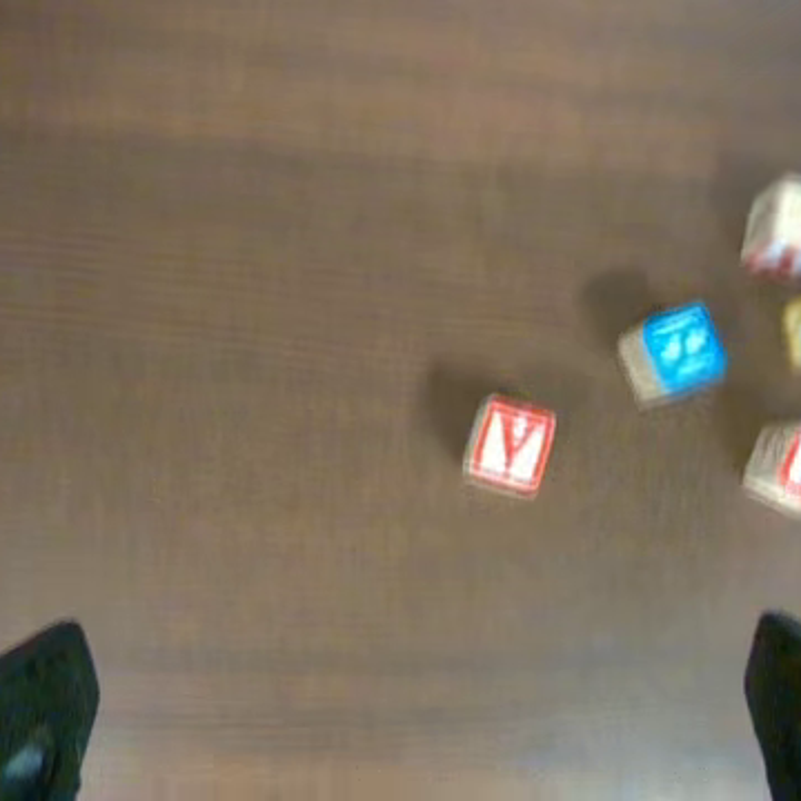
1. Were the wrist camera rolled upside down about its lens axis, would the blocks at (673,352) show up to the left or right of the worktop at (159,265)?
left
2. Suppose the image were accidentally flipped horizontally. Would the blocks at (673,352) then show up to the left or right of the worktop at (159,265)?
left
